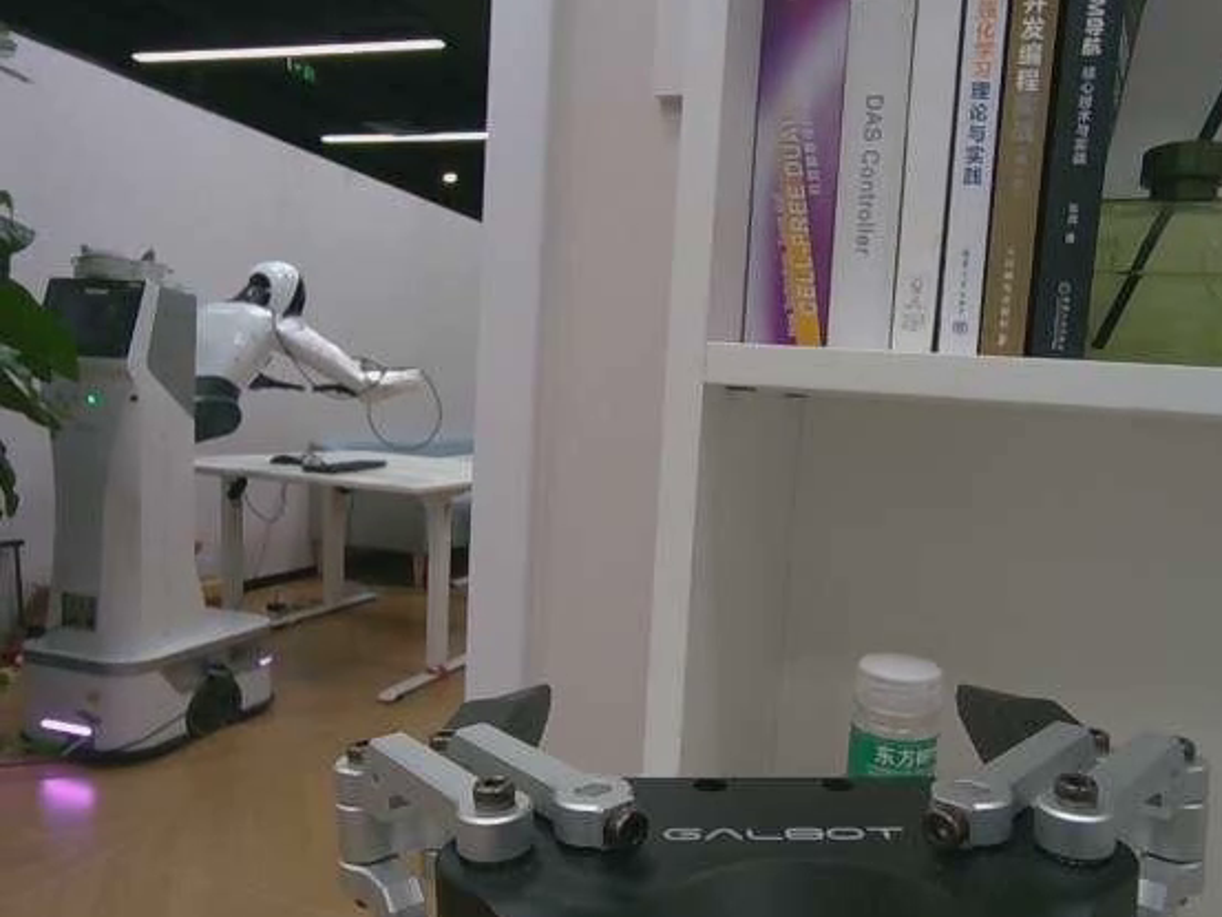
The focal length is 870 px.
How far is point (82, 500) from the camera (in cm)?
222.2
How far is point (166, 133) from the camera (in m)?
3.58
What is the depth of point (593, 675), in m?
0.69
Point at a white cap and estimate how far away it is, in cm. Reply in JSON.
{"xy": [896, 683], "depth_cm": 39.2}
